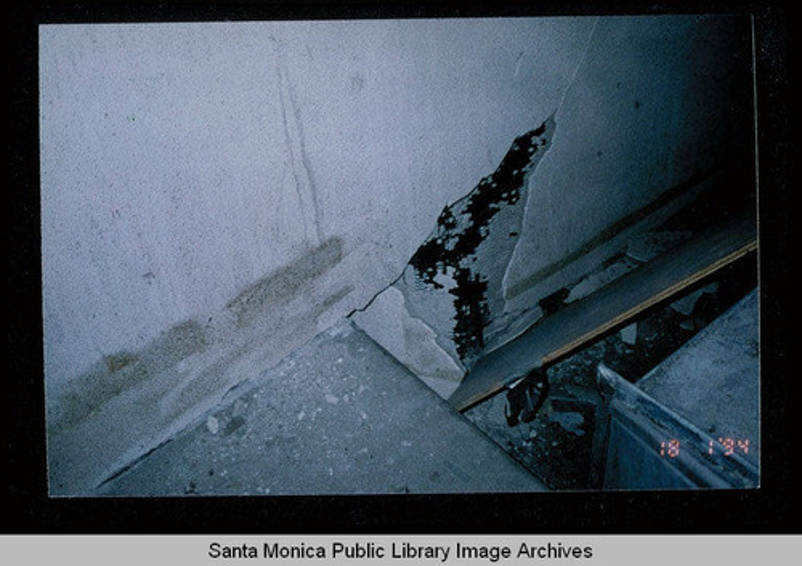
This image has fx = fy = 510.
the wooden beam range from camera (m): 1.58
